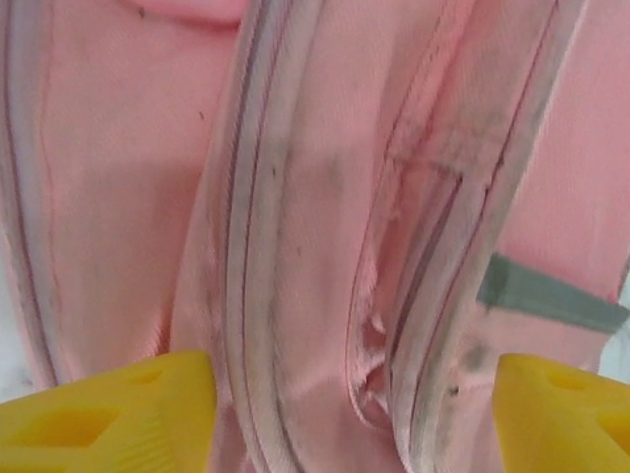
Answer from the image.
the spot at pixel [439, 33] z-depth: 4.0 inches
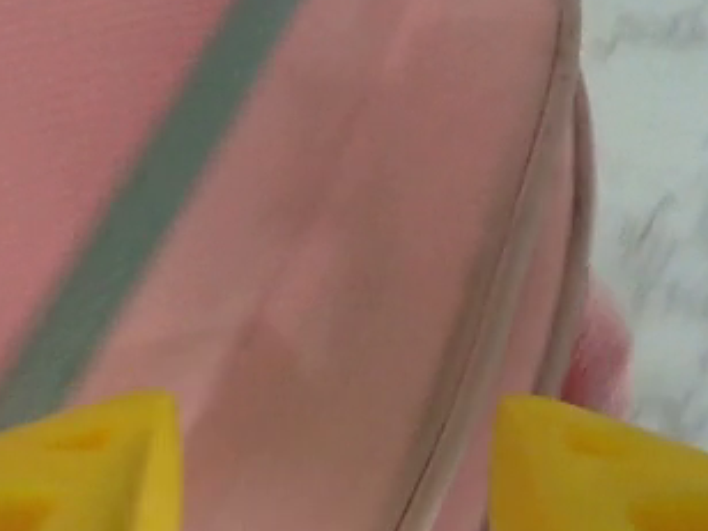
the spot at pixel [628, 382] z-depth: 13.2 inches
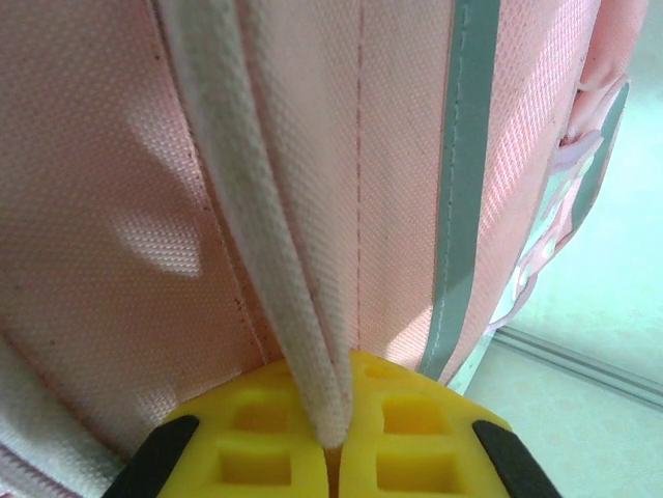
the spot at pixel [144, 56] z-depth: 2.0 inches
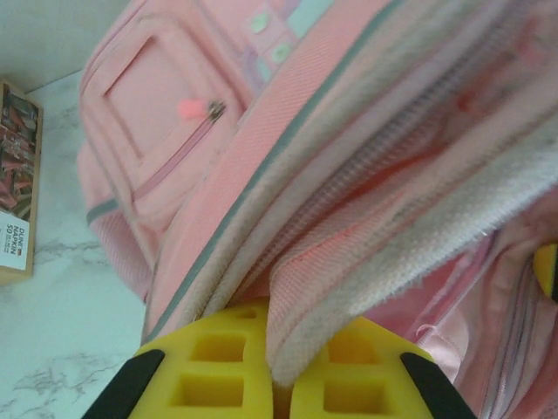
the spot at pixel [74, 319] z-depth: 12.3 inches
